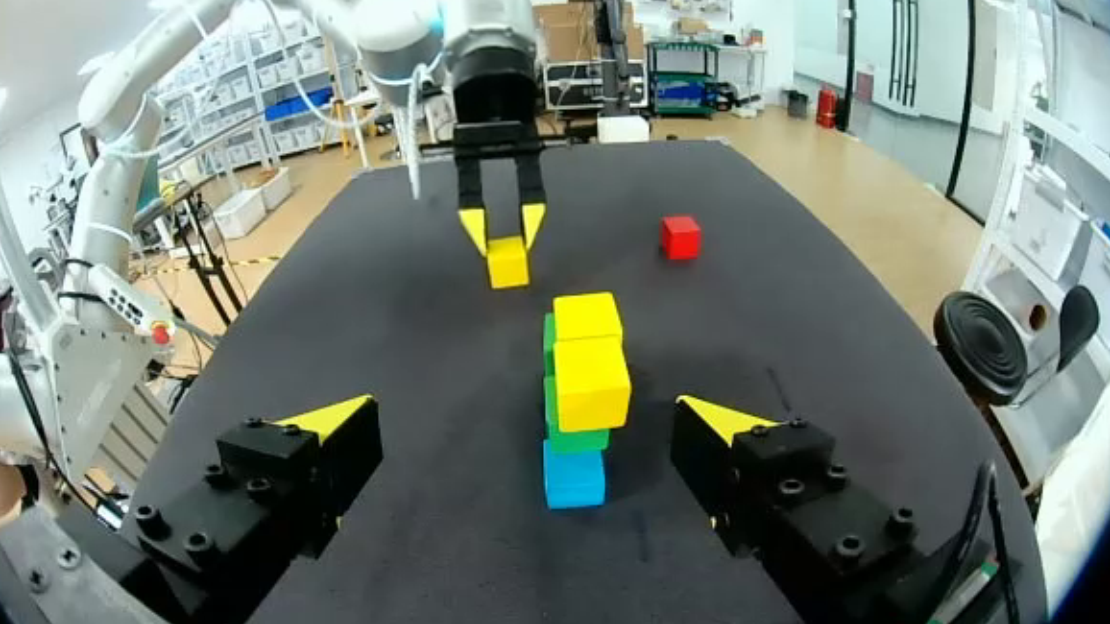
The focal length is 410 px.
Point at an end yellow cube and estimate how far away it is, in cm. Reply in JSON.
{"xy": [580, 313], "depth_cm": 19.3}
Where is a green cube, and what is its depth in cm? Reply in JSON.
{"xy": [563, 442], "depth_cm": 18.7}
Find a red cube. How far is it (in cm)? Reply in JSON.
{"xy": [678, 231], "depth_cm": 36.7}
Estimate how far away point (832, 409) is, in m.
0.210
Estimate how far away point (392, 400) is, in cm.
26.2
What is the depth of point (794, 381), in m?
0.237
